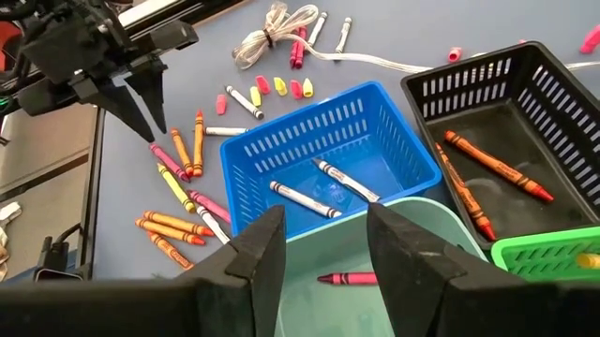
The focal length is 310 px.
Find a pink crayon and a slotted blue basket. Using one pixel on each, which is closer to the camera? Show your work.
Pink crayon: pixel (157, 150), depth ≈ 37.1 cm
Slotted blue basket: pixel (349, 130), depth ≈ 29.4 cm
Compare the depths: 29.4 < 37.1
Closer: slotted blue basket
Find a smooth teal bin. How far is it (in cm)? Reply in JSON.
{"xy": [325, 310], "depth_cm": 22.9}
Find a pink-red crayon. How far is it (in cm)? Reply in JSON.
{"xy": [352, 279], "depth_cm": 22.9}
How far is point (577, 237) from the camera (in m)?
0.16
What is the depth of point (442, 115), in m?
0.29
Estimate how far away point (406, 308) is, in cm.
7.6
